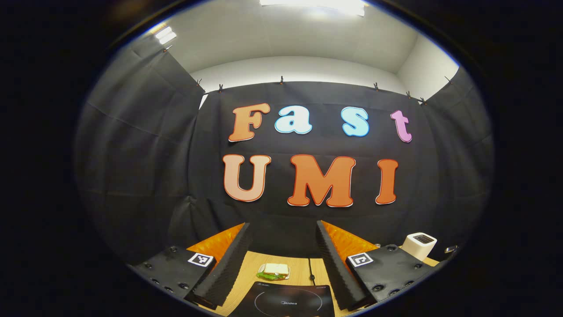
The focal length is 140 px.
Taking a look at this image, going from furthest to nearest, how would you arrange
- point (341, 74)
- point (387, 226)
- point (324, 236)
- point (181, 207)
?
point (341, 74) → point (181, 207) → point (387, 226) → point (324, 236)

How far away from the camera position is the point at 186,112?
0.862 meters

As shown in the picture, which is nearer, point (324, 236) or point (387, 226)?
point (324, 236)

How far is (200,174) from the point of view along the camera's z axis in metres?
0.826

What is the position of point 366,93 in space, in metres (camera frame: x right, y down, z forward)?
(0.641, -0.576, 0.808)

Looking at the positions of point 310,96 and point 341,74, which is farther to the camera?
point 341,74

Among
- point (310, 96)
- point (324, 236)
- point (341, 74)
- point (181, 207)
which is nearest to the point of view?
point (324, 236)

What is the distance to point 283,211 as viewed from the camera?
0.735 metres

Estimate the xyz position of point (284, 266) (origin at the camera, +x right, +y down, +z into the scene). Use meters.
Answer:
(0.014, 0.589, 0.498)

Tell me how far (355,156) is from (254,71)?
225.8 centimetres

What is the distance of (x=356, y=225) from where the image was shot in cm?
59.7

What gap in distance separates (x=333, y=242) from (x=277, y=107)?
947 mm

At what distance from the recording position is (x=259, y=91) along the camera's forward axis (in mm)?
991

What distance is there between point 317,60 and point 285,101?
188.7cm

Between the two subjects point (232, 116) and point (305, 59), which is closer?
point (232, 116)

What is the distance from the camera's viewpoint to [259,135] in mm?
851

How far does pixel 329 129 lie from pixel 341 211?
20.94 inches

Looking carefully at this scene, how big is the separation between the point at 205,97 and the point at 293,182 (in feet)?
3.892

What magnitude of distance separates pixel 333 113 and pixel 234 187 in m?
0.804

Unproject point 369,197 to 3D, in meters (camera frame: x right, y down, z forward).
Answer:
(0.474, 0.230, 0.625)

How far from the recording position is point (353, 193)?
65.5cm

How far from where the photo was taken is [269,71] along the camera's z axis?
1.885m

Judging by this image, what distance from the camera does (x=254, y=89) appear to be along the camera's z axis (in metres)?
1.010
